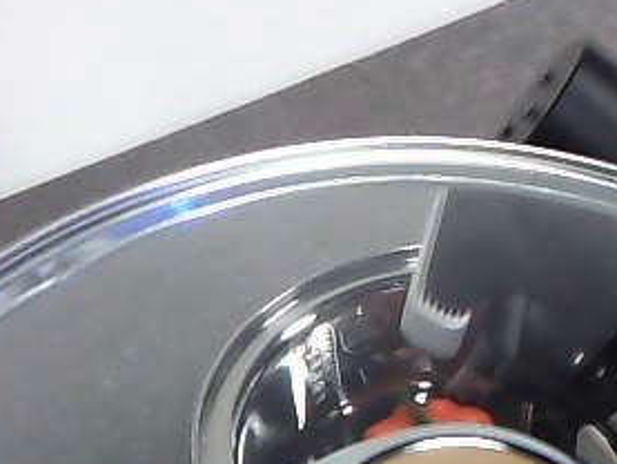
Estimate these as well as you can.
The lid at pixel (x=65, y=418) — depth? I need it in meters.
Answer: ~0.195 meters
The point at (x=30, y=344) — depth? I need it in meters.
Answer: ~0.195 meters
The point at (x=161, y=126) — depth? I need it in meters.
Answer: ~0.897 meters
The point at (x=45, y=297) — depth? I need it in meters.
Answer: ~0.197 meters
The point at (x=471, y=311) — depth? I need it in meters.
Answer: ~0.217 meters
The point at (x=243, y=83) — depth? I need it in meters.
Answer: ~0.920 meters
